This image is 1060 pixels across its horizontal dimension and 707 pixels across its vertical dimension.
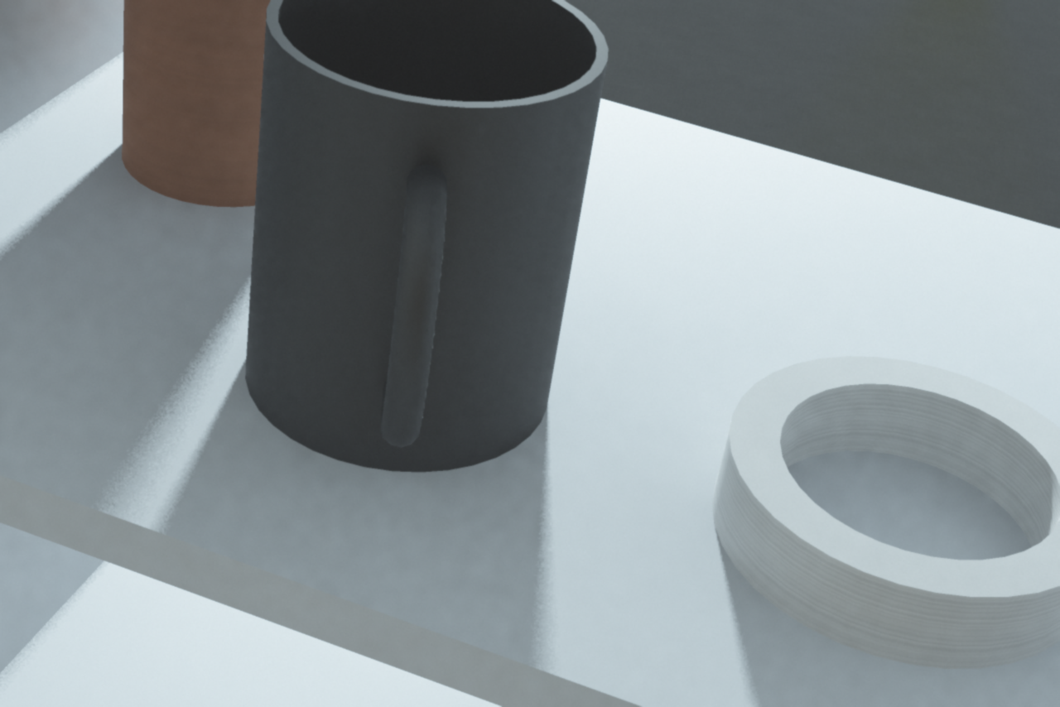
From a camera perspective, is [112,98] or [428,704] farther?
[428,704]

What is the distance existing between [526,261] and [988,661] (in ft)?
0.506

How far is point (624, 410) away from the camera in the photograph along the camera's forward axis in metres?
0.526

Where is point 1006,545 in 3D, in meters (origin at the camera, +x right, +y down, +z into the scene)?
(0.131, 0.053, 0.498)

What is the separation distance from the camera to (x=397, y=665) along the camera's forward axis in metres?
0.448

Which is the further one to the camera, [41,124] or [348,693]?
[348,693]

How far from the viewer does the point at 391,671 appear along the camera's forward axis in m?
0.768

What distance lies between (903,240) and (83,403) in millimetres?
296

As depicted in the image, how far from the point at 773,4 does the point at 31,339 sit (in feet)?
9.172

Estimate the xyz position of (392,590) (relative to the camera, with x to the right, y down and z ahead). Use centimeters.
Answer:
(-3.4, 5.9, 44.8)

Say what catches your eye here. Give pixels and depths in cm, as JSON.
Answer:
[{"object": "mug", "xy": [426, 168], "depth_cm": 43.2}]

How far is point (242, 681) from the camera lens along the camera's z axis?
751 millimetres

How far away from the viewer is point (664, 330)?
1.855 feet

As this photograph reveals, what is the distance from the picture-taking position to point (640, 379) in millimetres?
541

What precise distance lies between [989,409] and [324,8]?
0.708 ft

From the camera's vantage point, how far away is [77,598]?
2.555 feet

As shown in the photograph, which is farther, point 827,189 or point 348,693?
point 348,693

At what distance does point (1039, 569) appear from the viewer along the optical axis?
17.76 inches
